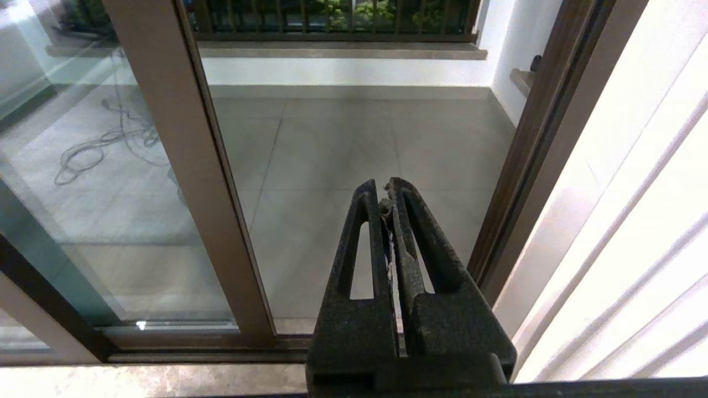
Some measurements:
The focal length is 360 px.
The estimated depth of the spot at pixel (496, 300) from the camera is 85.4cm.
